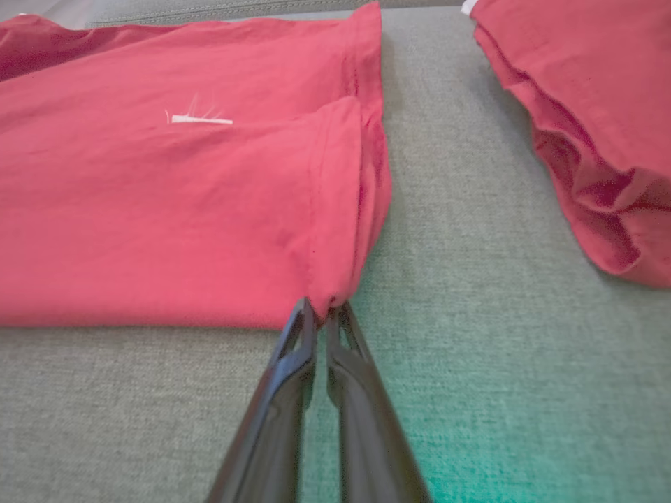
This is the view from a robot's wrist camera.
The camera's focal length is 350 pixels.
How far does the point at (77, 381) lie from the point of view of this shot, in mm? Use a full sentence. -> The point at (77, 381) is at a depth of 97 mm.
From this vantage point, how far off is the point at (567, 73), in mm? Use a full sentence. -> From where the picture was taken, the point at (567, 73) is about 134 mm away.
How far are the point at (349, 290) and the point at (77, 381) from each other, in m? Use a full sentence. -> The point at (77, 381) lies at a distance from the point at (349, 290) of about 0.088 m.
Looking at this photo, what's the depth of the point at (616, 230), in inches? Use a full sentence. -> Relative to the camera, the point at (616, 230) sits at a depth of 4.7 in.
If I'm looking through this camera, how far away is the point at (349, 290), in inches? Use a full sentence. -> Relative to the camera, the point at (349, 290) sits at a depth of 3.8 in.
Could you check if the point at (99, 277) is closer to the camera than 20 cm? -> yes
